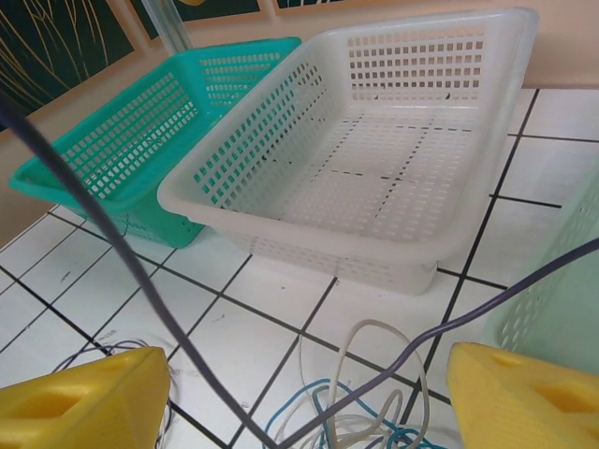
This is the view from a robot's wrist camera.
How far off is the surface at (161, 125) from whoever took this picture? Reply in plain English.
Along the camera's viewing axis, the surface at (161, 125) is 60.2 cm out.
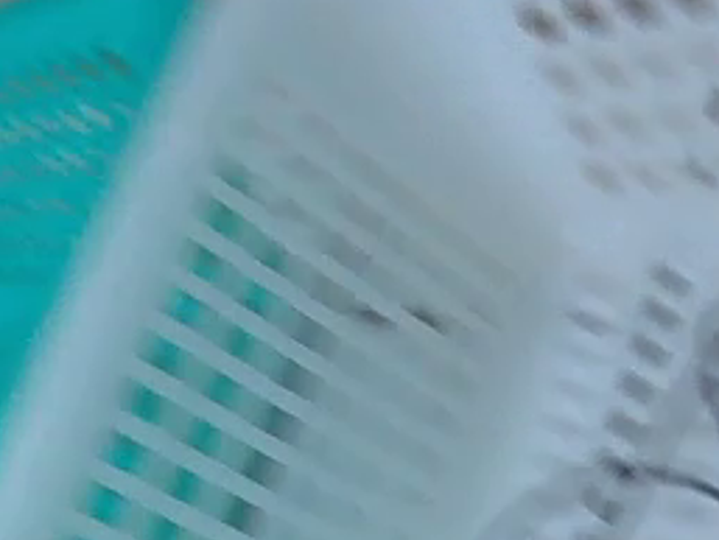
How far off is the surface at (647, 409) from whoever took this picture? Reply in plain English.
Along the camera's viewing axis, the surface at (647, 409) is 24.5 cm out.
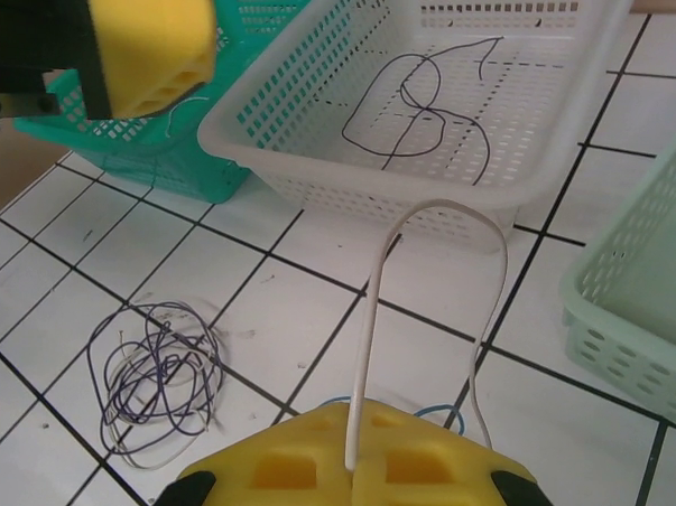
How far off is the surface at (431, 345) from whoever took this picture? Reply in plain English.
Along the camera's viewing axis, the surface at (431, 345) is 29.7 cm out.
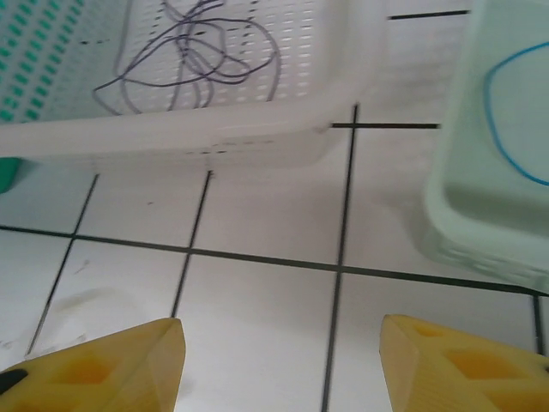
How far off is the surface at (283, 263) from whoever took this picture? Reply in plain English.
Along the camera's viewing axis, the surface at (283, 263) is 20.9 cm out.
